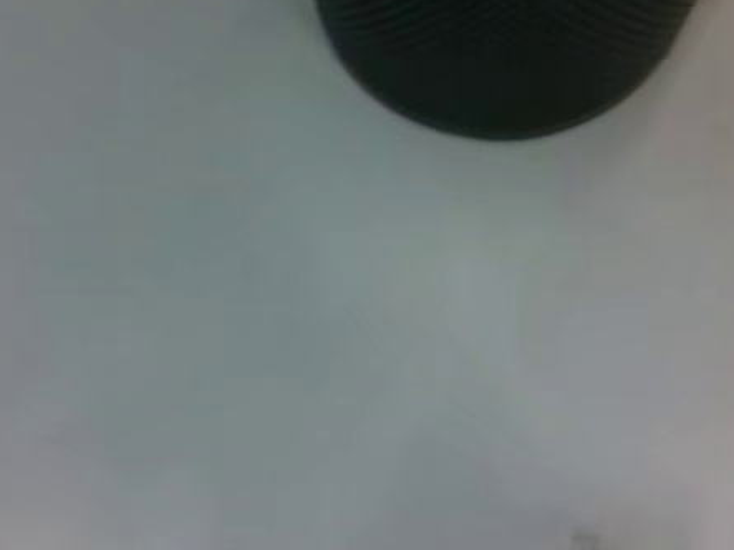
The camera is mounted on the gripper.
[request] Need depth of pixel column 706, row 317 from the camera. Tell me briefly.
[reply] Pixel column 706, row 317 lies at roughly 18.9 cm from the camera.
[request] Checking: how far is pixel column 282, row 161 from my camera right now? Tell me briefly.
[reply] The camera sees pixel column 282, row 161 at a depth of 20.1 cm.
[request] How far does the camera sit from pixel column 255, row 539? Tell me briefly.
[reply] Along the camera's viewing axis, pixel column 255, row 539 is 19.1 cm out.
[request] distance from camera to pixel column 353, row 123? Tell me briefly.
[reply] Pixel column 353, row 123 lies at roughly 20.1 cm from the camera.
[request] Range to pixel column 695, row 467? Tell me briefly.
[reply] The camera sees pixel column 695, row 467 at a depth of 18.6 cm.
